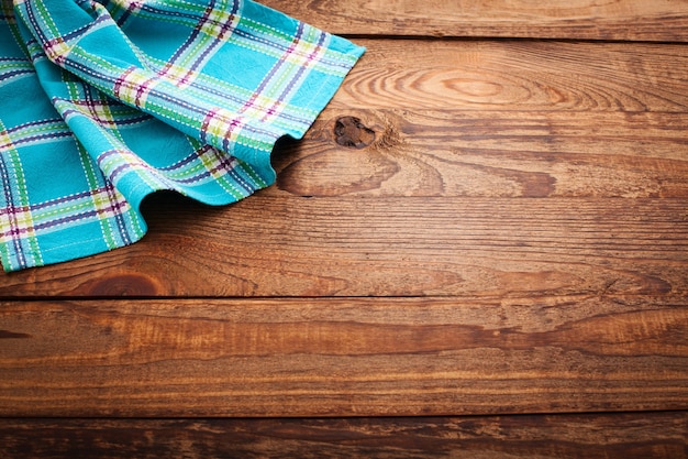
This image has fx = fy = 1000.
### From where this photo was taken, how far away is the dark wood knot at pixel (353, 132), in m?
0.616 metres.

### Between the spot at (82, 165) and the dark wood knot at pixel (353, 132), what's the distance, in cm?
That's roughly 16.4 centimetres.

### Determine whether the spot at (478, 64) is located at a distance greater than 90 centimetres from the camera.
no

